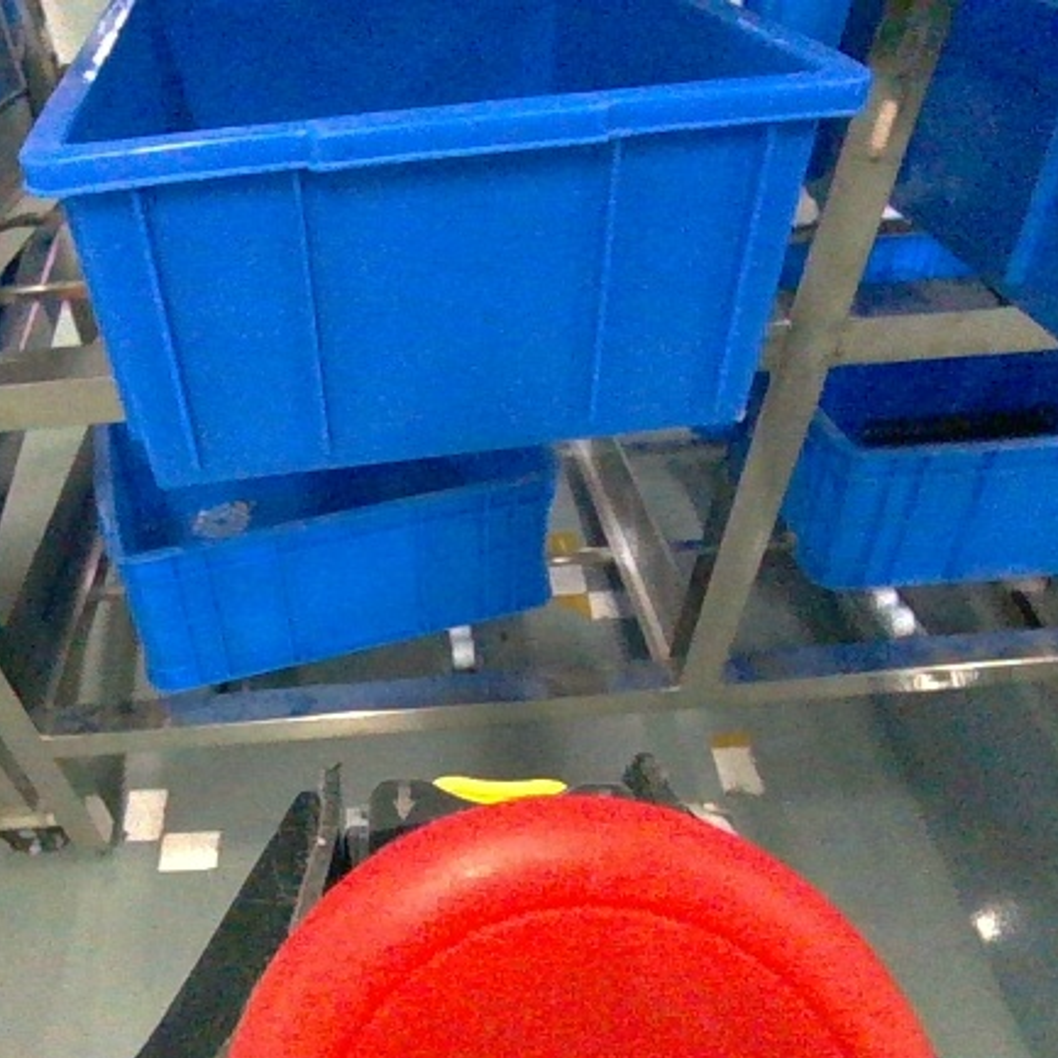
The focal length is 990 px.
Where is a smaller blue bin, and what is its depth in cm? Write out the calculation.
Pixel: (277, 572)
Edges: (112, 556), (546, 577)
Size in the image = √((546 - 112)² + (577 - 556)²) = 435 px
Actual size ≈ 41.9 cm
Depth = focal length · actual size / size in the image = 990 · 41.9 / 435 = 95.4 cm
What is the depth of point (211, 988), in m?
0.07
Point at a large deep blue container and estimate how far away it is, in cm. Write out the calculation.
Pixel: (384, 230)
Edges: (79, 241), (783, 241)
Size in the image = 783 - 79 = 704 px
Actual size ≈ 31.4 cm
Depth = focal length · actual size / size in the image = 990 · 31.4 / 704 = 44.2 cm
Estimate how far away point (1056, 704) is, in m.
1.21
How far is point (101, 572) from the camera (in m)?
1.30
